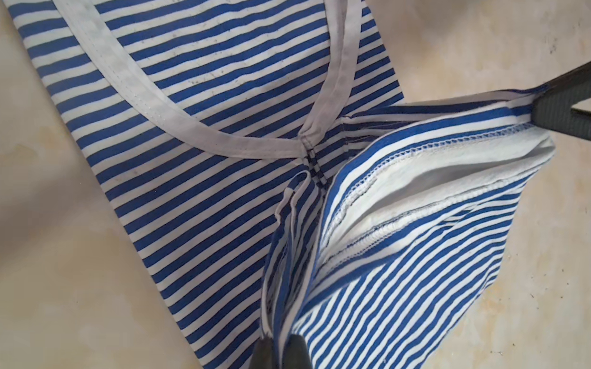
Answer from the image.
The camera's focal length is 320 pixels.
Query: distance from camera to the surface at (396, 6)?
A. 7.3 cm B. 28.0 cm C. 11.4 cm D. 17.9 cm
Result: B
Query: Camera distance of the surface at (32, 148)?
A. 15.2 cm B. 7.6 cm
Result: A
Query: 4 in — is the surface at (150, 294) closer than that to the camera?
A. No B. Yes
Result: A
